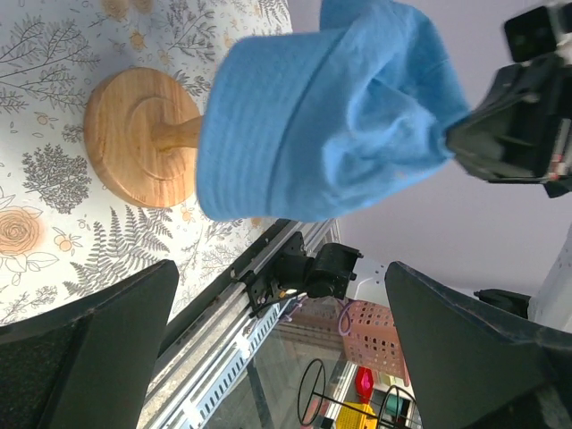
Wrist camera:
please estimate depth for the stand at (138, 134)
About 361 millimeters.
please estimate depth for the blue hat at (326, 112)
About 222 millimeters.
please estimate depth for the point at (290, 102)
About 227 millimeters.
please estimate depth for the point at (334, 256)
About 585 millimeters.
please estimate depth for the point at (224, 414)
About 536 millimeters.
please estimate depth for the point at (422, 291)
About 109 millimeters.
